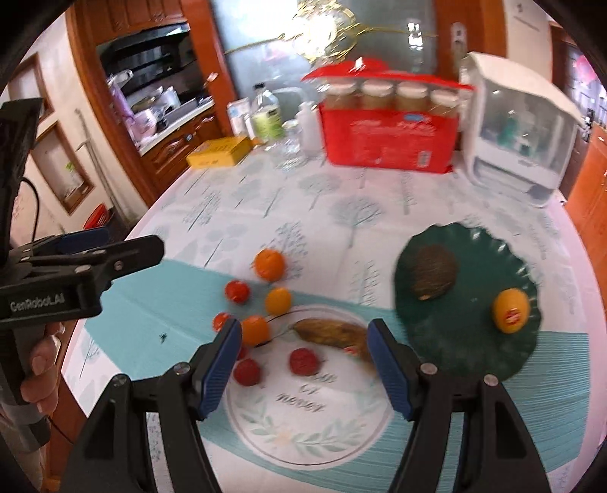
How far is the spot at pixel column 312, row 335 from me, looking through this camera?
Answer:
about 0.247 meters
How far is the spot at pixel column 214, row 215 from me, looking through this camera?
Answer:
about 0.449 meters
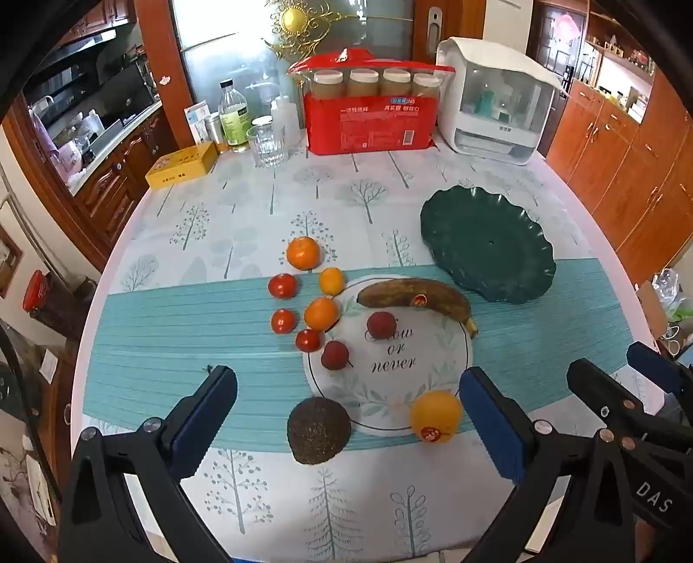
How far is the spot at pixel column 256, row 493 from me, looking through this camera?
Answer:
about 0.217 meters
How far is the spot at pixel column 459, row 89 from me, looking through this camera?
Answer:
about 0.402 meters
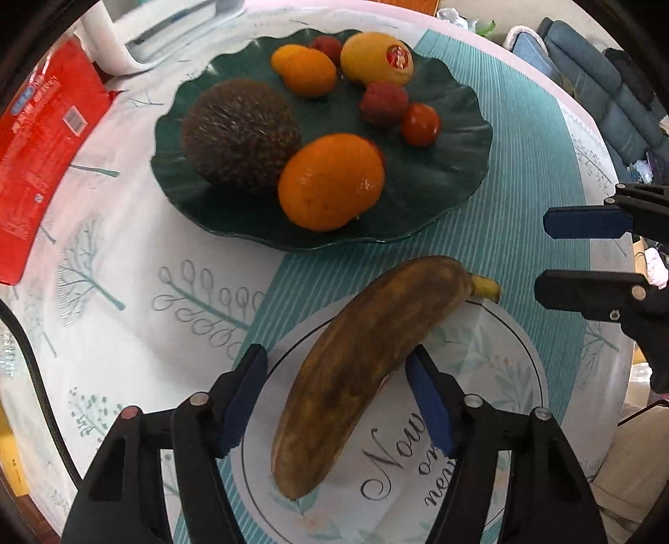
How far is the spot at pixel column 363, row 269 from me, looking through this camera?
Answer:
about 0.135 meters
How far is the spot at pixel column 199, row 80 from me, looking through this camera?
Answer:
about 0.143 meters
